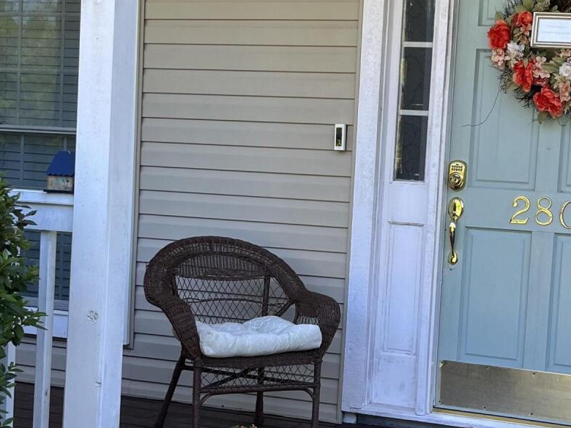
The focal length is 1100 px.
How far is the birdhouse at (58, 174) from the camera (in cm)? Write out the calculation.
Endpoints: (61, 149), (59, 193)
Actual span ≈ 15.0 cm
Span in pixels = √((61 - 59)² + (193 - 149)²) = 44 px
Distance from the camera = focal length · actual span / span in pixels = 1100 · 15.0 / 44 = 375.0 cm
